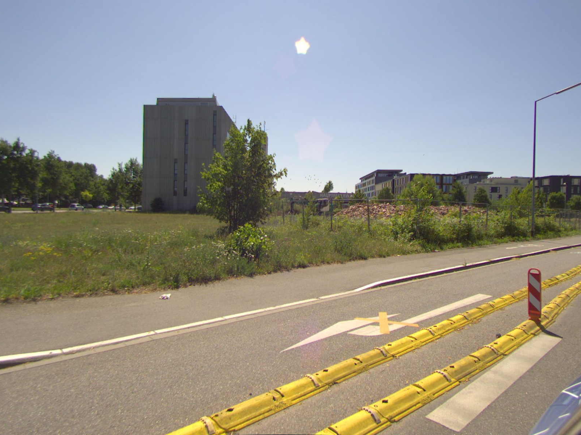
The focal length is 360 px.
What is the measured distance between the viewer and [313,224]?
78.0 ft

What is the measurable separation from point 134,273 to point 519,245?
17.1 m

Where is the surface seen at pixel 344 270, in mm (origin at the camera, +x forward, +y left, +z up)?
(8971, -1338, -1253)

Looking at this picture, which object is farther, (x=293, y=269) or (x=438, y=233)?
(x=438, y=233)

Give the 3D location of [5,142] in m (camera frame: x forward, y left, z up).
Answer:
(51.08, 41.09, 10.45)

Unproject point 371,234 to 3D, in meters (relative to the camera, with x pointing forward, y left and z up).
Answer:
(16.58, -3.70, -0.74)

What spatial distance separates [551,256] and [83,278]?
50.2 ft

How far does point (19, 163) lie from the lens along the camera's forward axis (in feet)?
164

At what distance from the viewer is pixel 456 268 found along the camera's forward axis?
9.95 m

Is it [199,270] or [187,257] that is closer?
[199,270]

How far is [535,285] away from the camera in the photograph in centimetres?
739

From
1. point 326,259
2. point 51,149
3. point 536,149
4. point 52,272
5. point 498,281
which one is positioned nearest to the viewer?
point 52,272

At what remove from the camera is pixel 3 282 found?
5.54m

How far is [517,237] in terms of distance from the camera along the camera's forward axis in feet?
67.2

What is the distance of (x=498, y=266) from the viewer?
421 inches

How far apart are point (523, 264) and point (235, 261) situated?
898 centimetres

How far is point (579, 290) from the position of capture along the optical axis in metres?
7.17

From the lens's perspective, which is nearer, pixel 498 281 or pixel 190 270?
pixel 190 270

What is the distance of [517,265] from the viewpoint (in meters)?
10.9

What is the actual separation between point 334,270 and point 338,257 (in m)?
1.53

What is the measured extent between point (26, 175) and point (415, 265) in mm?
58306

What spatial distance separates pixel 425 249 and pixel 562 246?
9131mm

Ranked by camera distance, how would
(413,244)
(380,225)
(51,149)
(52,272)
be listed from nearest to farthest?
1. (52,272)
2. (413,244)
3. (380,225)
4. (51,149)
